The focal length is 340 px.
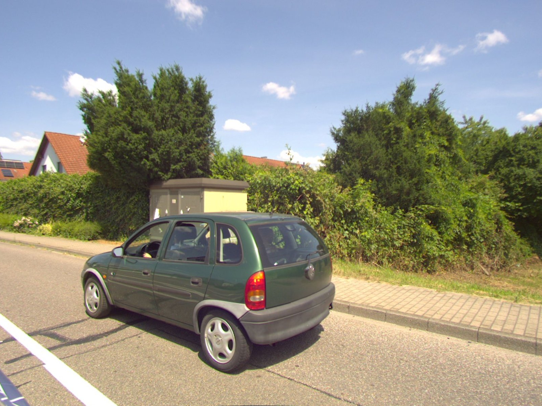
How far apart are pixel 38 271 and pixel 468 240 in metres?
14.6

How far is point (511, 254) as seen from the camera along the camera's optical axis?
51.0 feet

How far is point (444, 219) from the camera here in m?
12.6

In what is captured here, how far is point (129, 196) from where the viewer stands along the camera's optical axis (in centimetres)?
1273

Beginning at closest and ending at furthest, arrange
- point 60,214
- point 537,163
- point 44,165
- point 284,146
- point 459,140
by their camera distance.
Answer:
point 284,146, point 459,140, point 60,214, point 537,163, point 44,165

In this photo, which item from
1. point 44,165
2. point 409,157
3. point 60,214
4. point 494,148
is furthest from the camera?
point 44,165

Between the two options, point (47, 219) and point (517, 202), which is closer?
point (47, 219)

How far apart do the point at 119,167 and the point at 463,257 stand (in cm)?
1299

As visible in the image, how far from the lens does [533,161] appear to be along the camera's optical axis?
746 inches

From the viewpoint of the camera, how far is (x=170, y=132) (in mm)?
11337

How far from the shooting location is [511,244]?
15449 mm

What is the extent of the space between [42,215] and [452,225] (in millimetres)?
19498

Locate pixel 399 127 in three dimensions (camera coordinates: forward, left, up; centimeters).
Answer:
(1394, -519, 298)

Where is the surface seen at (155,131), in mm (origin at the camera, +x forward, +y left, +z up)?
(11597, 4003, 2437)

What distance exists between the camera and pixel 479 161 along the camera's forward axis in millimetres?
21607

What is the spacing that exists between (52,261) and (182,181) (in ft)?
14.2

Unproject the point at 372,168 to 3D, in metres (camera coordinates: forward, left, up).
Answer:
(13.90, -4.12, 1.37)

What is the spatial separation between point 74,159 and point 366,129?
979 inches

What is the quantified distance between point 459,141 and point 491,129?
14.0 meters

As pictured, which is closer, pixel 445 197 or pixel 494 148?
pixel 445 197

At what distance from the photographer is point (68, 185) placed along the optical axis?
600 inches

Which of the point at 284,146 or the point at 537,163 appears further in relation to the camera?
the point at 537,163

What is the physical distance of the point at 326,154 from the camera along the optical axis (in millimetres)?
21424
